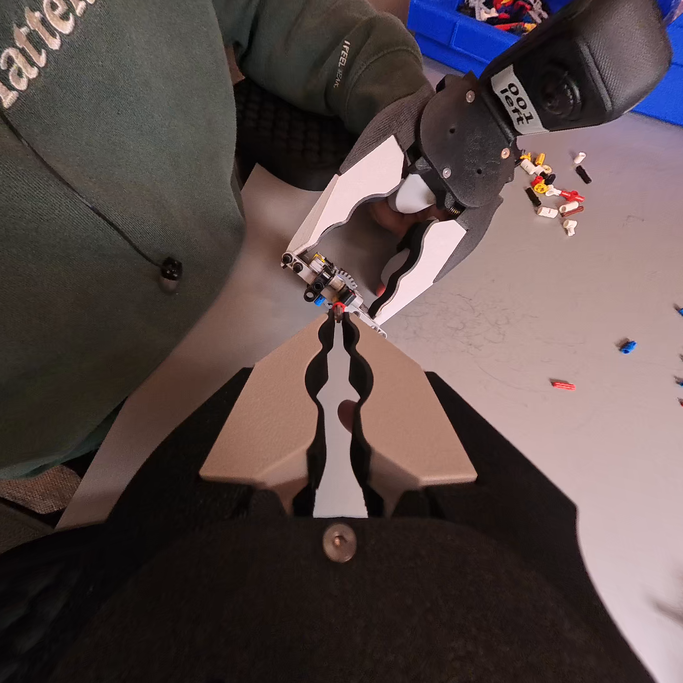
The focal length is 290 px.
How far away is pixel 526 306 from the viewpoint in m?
0.256

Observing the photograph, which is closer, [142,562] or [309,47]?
[142,562]

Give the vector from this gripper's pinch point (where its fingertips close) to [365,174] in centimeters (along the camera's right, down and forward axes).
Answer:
(1.5, -8.7, 2.1)

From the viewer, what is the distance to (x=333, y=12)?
9.61 inches

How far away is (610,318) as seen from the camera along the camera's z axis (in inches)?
10.14

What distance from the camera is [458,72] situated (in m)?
0.378

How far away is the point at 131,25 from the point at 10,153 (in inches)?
3.85

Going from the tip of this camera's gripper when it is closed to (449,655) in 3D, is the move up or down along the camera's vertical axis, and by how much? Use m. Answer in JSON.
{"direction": "down", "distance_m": 0.056}

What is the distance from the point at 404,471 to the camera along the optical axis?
0.213ft

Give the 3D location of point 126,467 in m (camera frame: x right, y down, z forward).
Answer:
(-0.143, 0.084, 0.190)

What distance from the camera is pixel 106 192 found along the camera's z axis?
0.151 m

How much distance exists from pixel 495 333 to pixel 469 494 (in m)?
0.215

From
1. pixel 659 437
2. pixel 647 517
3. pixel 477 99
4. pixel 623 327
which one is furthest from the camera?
pixel 623 327

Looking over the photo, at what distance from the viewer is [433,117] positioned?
16.8 cm

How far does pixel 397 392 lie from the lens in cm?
8.6

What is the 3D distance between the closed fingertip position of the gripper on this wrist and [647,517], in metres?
0.258

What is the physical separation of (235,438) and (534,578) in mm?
64

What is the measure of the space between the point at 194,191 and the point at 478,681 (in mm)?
255

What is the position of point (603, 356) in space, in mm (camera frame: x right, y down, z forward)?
(222, 13, 243)

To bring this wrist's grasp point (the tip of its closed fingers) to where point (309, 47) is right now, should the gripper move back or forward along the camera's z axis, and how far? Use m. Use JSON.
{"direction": "forward", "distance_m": 0.104}

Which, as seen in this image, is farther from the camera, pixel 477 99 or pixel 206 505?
pixel 477 99

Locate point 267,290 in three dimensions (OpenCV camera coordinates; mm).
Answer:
(-63, -44, 246)

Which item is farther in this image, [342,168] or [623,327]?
[623,327]

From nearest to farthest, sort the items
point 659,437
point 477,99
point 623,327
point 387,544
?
point 387,544, point 477,99, point 659,437, point 623,327

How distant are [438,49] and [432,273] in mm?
367

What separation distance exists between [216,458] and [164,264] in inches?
6.56

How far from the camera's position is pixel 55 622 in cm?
14.5
